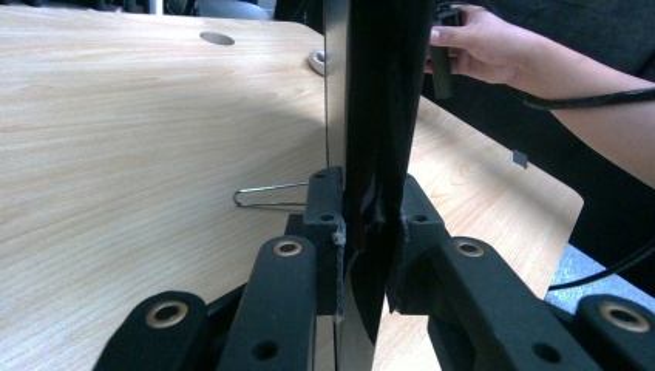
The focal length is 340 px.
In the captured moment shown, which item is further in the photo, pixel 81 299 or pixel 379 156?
pixel 81 299

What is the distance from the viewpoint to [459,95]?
128.2cm

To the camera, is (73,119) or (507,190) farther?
(507,190)

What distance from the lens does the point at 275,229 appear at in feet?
0.806

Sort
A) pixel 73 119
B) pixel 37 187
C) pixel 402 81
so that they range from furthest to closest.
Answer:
pixel 73 119
pixel 37 187
pixel 402 81

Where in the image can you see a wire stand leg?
(263, 189)

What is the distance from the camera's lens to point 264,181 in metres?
0.283

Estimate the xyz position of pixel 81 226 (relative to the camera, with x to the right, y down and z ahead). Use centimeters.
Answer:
(-14.9, 2.4, 20.1)

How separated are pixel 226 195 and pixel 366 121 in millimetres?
207

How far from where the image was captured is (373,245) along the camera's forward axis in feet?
0.275

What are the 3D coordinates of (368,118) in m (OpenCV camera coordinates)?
(0.008, -0.014, 0.069)

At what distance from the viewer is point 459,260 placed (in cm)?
6.9

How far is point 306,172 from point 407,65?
9.79 inches

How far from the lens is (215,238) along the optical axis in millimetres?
224

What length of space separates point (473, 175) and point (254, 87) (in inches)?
11.30

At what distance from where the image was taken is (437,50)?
16.84 inches

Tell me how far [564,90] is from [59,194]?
18.09 inches

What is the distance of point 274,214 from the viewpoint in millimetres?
257
